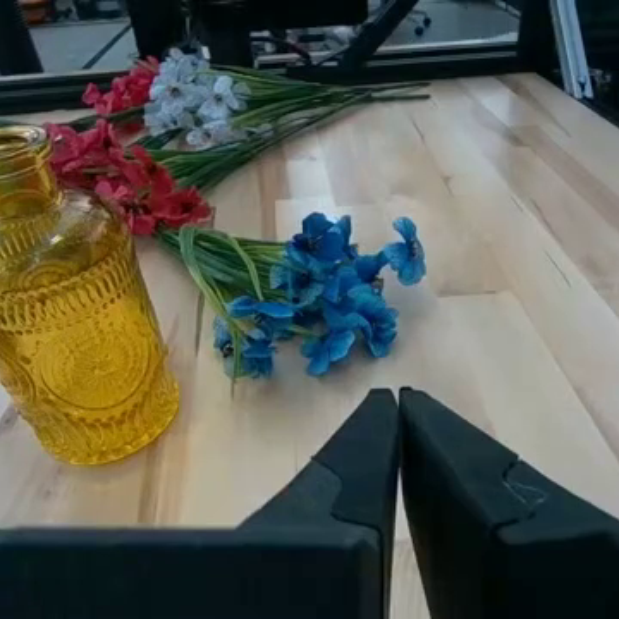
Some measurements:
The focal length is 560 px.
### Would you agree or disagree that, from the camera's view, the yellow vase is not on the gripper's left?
disagree

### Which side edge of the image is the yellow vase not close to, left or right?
right

